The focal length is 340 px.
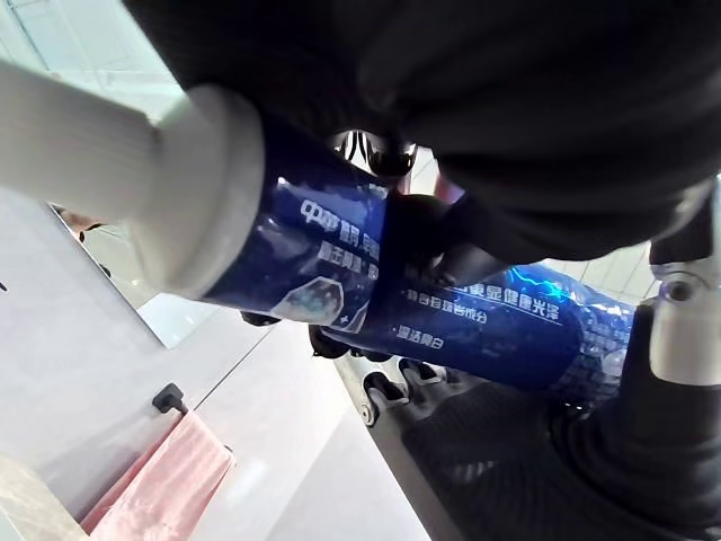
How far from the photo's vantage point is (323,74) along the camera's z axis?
63 millimetres

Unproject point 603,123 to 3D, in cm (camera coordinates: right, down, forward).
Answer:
(3.1, -2.1, 4.5)

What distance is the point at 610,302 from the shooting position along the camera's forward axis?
0.12 metres

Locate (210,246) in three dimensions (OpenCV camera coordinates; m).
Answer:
(-0.030, -0.007, 0.064)

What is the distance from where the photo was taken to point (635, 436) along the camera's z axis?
7.7cm

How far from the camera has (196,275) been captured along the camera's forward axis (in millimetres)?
66

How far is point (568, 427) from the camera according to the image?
94 millimetres

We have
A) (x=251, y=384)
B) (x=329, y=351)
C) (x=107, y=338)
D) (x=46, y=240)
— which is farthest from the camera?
(x=251, y=384)

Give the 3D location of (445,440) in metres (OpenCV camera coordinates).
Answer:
(0.023, 0.048, 0.102)

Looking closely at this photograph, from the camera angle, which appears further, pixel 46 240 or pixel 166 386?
pixel 166 386

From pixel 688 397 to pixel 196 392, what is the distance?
917 mm

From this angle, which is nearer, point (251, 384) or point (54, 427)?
point (54, 427)

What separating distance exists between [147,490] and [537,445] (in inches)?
35.23

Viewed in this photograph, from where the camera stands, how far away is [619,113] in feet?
0.14

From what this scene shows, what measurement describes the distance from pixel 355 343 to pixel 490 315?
0.04m

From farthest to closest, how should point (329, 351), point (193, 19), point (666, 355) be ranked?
point (329, 351) > point (666, 355) > point (193, 19)

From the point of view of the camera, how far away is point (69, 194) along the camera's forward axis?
0.06 meters

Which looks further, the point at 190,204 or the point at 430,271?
the point at 430,271

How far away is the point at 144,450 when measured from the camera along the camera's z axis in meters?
0.73

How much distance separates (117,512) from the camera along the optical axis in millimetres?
655

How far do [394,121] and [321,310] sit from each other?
0.146 feet

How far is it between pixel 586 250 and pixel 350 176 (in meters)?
0.05

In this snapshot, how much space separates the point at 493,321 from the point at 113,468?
870 millimetres
